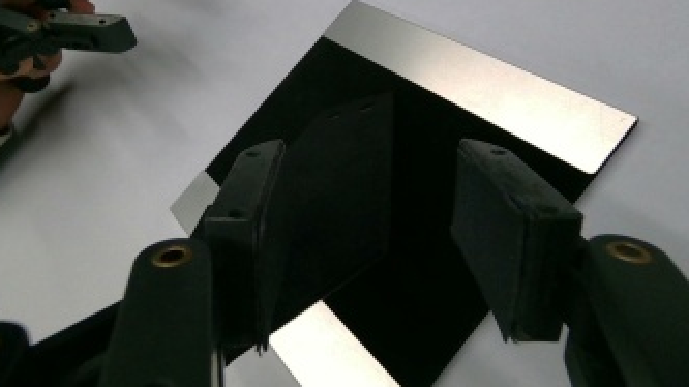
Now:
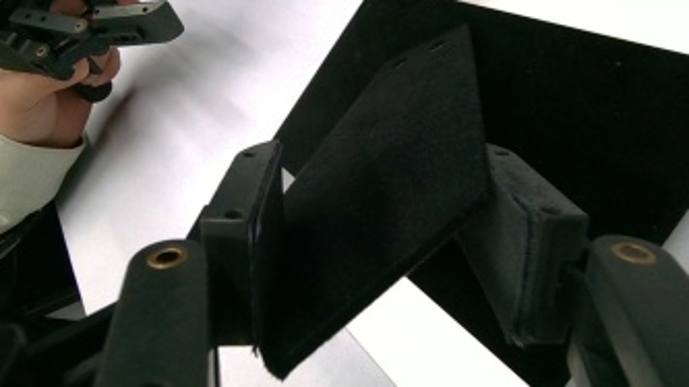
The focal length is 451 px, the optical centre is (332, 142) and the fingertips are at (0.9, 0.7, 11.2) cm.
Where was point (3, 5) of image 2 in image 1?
out of view
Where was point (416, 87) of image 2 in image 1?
[346, 144]
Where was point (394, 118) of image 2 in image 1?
[325, 169]
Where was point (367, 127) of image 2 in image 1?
[302, 172]
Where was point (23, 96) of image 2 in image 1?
out of view
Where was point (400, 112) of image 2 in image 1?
[331, 164]
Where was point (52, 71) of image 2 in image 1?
out of view
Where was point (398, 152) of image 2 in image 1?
[325, 201]
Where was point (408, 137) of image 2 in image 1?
[335, 190]
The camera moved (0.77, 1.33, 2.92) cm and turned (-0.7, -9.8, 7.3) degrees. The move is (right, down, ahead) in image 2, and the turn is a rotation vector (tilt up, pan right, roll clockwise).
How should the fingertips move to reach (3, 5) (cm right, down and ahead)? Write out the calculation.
In image 1: out of view, so can't triangulate
Estimated depth: about 24.0 cm
Right of the camera: about -17.7 cm
Down from the camera: about -7.4 cm
From the fingertips = (right, down, depth) - fingertips = (-17.7, -7.4, 24.0) - (0.9, 0.7, 11.2) = (-18.6, -8.1, 12.8) cm
Between the fingers? no
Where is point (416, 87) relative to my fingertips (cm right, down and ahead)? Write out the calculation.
In image 1: (346, 144)
Lens distortion: small
Without the rotation = (346, 144) rotated by (0.7, 9.8, -7.3) degrees = (424, 132)
Parallax in y = 132 - 87 = 45 px
Pixels from centre = 132 - 142 = -10 px
Depth = (focal length * move down - pixels from centre * move ahead) / parallax = (451 * 1.33 - (-10) * 2.92) / 45 = (599.83 - (-29.2)) / 45 = 629.03 / 45 = 14.0 cm
Right of the camera = (x - centre x) * depth / focal length = (416 - 332) * 14.0 / 451 = 2.6 cm
Down from the camera = (y - centre y) * depth / focal length = (87 - 142) * 14.0 / 451 = -1.7 cm
From the fingertips = (right, down, depth) - fingertips = (2.6, -1.7, 14.0) - (0.9, 0.7, 11.2) = (1.7, -2.4, 2.8) cm
Between the fingers? no
